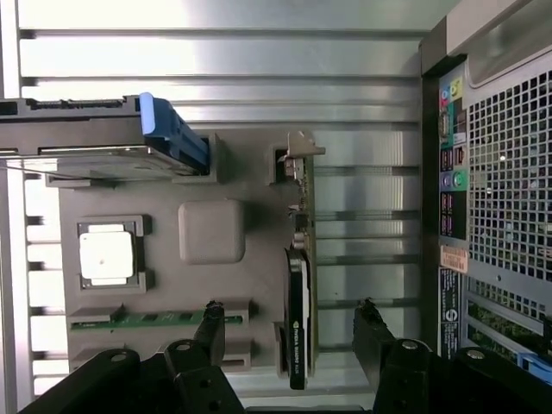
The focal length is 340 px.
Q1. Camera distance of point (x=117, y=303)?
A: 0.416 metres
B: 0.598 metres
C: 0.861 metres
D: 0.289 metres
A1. D

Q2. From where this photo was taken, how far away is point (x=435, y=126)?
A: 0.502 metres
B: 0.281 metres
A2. B

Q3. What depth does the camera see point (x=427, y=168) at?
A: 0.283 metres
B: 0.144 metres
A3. A

